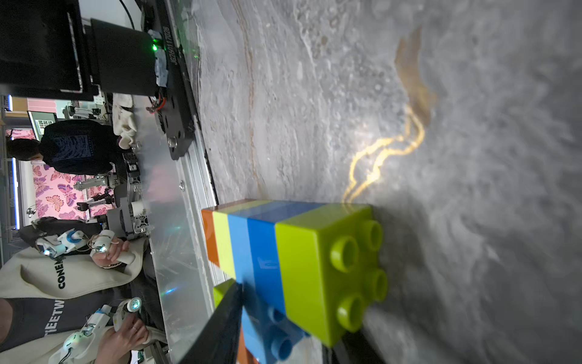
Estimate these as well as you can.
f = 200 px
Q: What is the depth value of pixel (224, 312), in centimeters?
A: 7.4 centimeters
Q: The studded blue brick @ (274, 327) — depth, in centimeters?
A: 8.0 centimeters
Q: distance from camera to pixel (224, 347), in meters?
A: 0.067 meters
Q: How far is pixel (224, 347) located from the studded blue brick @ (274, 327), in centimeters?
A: 2.1 centimeters
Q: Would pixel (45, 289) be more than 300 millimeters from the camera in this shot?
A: Yes
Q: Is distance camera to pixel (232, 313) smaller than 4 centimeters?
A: No
